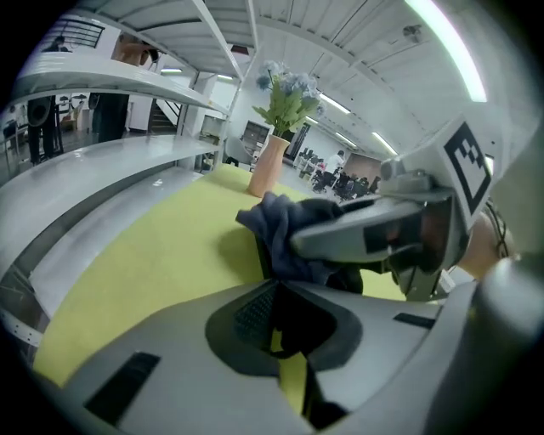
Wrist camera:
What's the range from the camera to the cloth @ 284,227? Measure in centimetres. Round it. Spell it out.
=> eleven centimetres
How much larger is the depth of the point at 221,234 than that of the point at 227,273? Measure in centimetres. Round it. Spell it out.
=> four centimetres
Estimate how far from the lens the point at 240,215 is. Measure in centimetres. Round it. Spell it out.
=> fourteen centimetres
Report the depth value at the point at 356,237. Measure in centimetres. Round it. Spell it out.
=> eight centimetres
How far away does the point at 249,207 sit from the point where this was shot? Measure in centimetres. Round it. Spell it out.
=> twenty-four centimetres
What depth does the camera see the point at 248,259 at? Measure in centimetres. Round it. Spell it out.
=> fifteen centimetres
